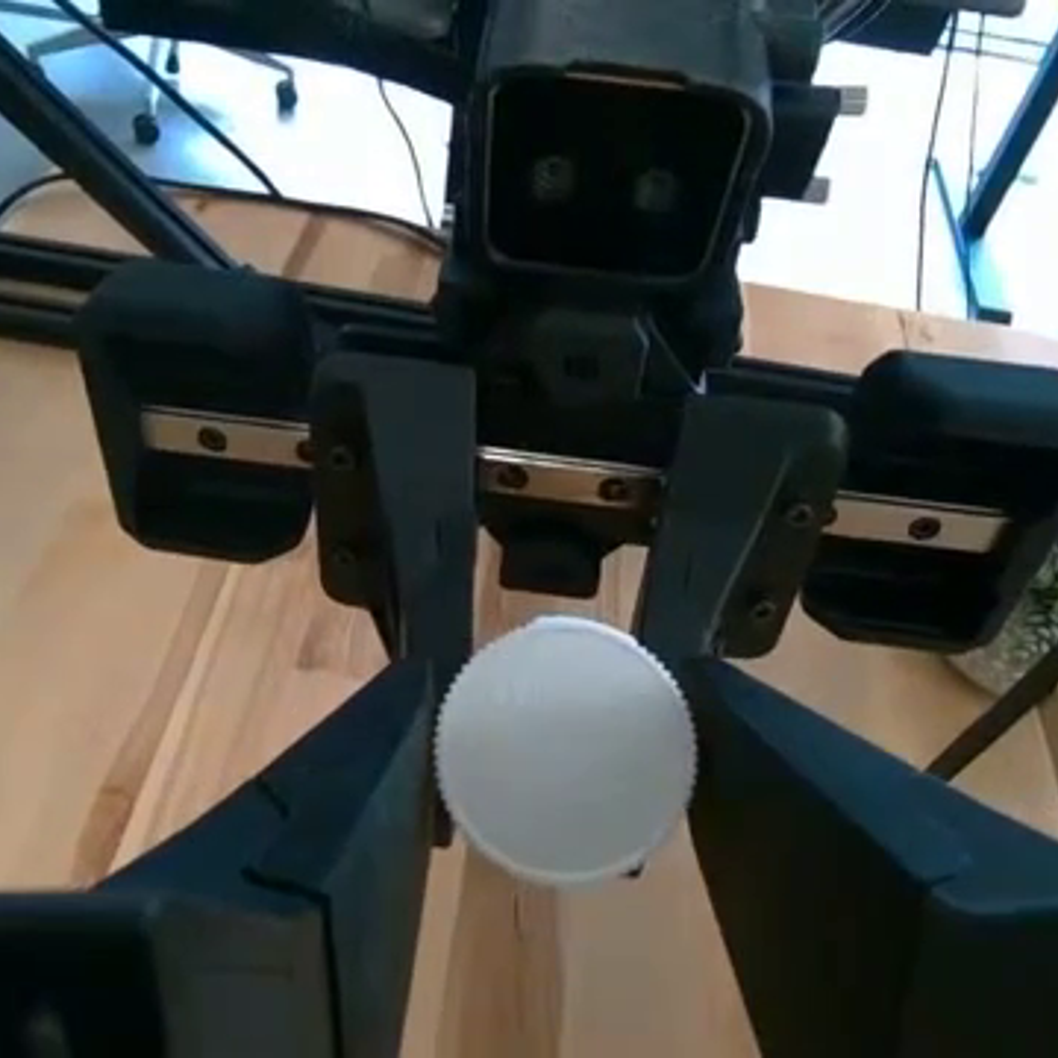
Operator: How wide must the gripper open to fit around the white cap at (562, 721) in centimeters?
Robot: 2.5
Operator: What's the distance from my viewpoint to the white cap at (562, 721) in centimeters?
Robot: 9.3
